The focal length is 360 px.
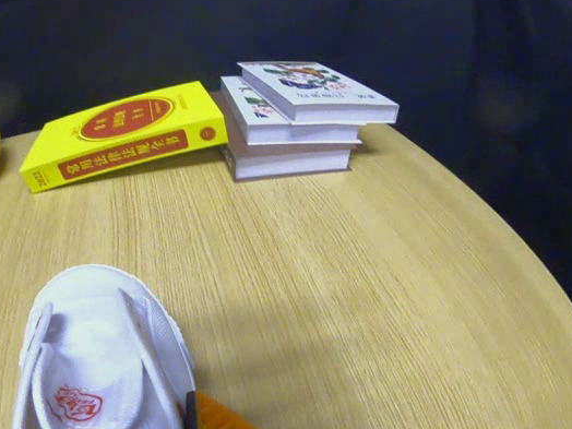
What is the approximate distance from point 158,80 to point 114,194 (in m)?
0.342

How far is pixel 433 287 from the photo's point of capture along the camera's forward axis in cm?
31.4

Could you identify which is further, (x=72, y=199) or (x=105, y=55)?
(x=105, y=55)

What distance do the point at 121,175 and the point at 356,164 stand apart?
0.304m

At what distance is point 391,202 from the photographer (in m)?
0.416

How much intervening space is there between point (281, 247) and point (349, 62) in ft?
1.766

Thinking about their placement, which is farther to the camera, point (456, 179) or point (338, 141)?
point (456, 179)

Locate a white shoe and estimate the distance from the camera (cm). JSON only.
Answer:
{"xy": [95, 356], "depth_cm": 12.1}

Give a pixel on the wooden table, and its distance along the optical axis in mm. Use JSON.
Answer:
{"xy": [395, 304], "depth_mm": 292}

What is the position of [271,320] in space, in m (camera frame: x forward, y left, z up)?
(0.261, 0.008, -0.091)

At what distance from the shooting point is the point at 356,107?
42.6 centimetres

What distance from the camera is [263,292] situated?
0.284m

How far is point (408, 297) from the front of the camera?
0.983 feet

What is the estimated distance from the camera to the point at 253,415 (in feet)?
0.640

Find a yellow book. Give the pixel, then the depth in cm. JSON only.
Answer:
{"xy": [122, 132], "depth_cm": 38.8}

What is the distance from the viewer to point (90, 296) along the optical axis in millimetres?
145

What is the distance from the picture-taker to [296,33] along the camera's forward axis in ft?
1.983

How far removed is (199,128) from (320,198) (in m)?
0.165

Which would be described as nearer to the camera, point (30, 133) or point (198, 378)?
point (198, 378)

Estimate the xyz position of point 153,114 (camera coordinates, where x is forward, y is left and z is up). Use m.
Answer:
(0.424, 0.161, 0.153)
